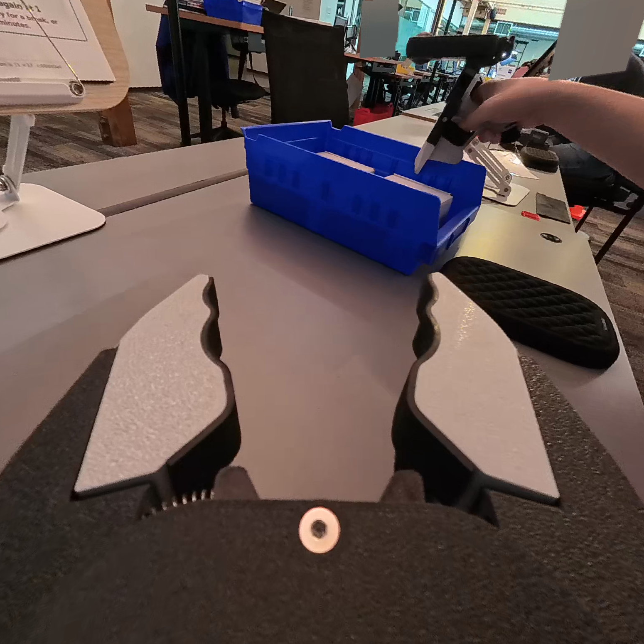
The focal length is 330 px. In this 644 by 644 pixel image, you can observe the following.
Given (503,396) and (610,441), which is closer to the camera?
(503,396)

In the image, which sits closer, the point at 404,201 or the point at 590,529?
the point at 590,529

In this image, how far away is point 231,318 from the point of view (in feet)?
0.976

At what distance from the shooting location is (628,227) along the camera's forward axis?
2.947 meters

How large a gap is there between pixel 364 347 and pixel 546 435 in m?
0.228

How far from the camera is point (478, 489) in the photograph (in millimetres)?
63

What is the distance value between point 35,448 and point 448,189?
1.797 feet

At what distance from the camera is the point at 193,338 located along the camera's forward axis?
0.091 m

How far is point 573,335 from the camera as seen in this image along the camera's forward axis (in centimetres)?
32.6

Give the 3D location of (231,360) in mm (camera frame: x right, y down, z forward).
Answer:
(-70, 28, 263)

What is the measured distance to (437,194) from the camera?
487 mm

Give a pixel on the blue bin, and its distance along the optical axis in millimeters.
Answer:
[339,207], 398 millimeters

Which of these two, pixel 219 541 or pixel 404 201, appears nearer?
pixel 219 541

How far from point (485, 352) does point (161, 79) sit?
3.318 metres

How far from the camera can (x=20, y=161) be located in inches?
13.34

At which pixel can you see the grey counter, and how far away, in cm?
(313, 328), 30.5 cm

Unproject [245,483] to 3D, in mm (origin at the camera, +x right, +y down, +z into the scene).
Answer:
(-13, 28, 61)

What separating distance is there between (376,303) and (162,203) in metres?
0.323

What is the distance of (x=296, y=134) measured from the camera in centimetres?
50.4
